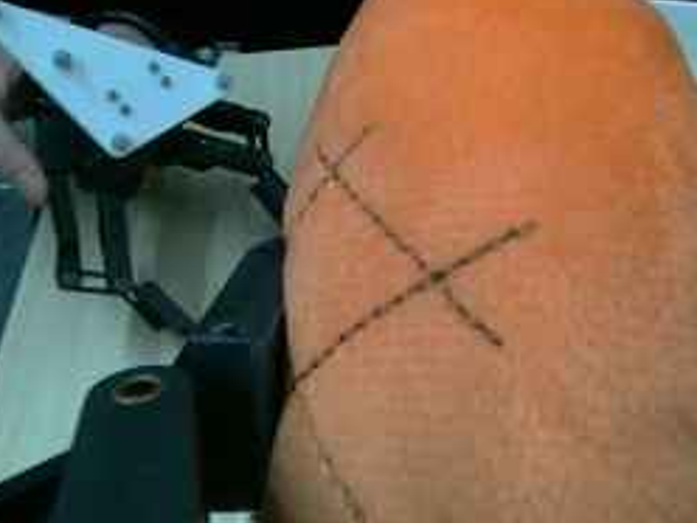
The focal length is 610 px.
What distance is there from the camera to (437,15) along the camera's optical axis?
72mm

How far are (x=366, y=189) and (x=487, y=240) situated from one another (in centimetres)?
1.6

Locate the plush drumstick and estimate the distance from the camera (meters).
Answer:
(518, 265), 0.058 meters

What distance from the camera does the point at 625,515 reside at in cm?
5.3

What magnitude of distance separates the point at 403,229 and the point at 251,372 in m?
0.025

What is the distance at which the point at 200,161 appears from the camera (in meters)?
0.329

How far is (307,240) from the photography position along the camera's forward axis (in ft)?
0.248

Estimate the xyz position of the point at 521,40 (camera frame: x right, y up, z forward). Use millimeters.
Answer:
(19, 25, 66)

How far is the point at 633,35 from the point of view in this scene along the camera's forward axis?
67 millimetres

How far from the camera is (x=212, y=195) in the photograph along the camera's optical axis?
0.385 meters

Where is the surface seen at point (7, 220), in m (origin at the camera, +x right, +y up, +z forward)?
(-0.656, 0.080, 1.226)

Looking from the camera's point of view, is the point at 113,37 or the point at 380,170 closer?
the point at 380,170

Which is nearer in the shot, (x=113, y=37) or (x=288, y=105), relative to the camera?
(x=113, y=37)

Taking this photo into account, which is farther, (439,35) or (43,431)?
(43,431)

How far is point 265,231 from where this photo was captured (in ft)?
1.203

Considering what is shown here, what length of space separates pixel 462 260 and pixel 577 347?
14mm

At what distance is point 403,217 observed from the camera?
0.065 m

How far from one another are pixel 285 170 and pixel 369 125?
0.326 meters
